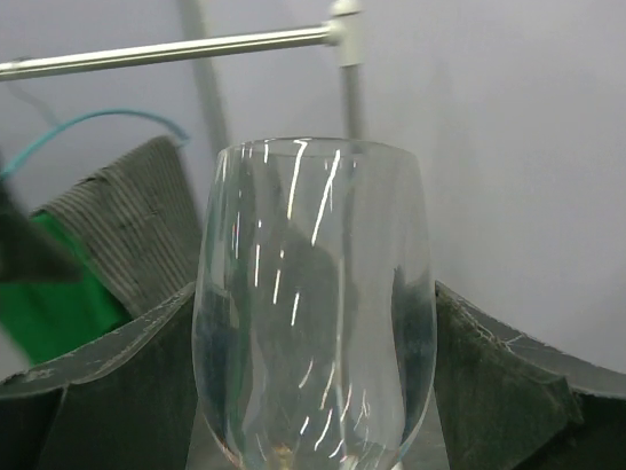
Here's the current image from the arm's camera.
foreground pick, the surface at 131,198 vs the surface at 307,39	The surface at 307,39
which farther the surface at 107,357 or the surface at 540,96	The surface at 540,96
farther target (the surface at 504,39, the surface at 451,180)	The surface at 451,180
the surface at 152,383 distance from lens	9.6 cm
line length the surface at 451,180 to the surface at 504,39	18.5 cm
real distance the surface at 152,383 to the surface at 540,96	53.2 cm
